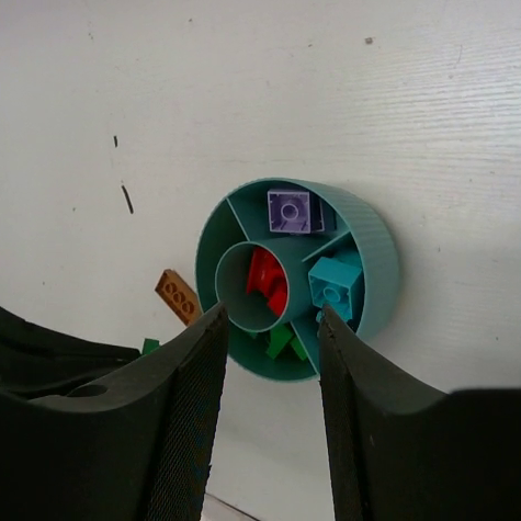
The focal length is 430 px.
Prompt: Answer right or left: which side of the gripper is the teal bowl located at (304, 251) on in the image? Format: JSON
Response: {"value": "right"}

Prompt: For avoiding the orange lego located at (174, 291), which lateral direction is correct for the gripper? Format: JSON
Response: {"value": "right"}

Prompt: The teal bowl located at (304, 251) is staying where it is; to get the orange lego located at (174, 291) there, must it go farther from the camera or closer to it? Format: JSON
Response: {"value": "closer"}

